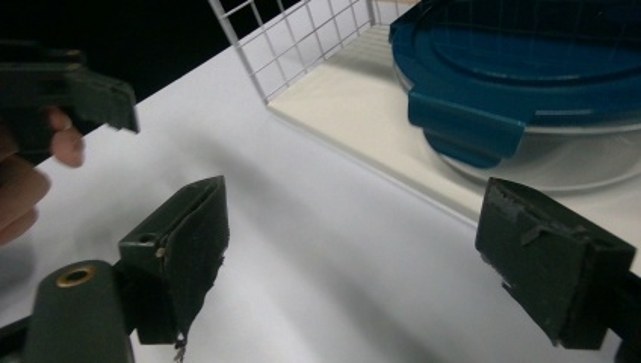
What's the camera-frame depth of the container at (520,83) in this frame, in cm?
13.2 centimetres
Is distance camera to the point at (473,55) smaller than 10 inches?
yes
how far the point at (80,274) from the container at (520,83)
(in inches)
6.1 inches
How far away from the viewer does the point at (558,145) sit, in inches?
7.3 inches
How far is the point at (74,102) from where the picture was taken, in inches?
6.6 inches
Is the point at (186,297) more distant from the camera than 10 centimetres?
no
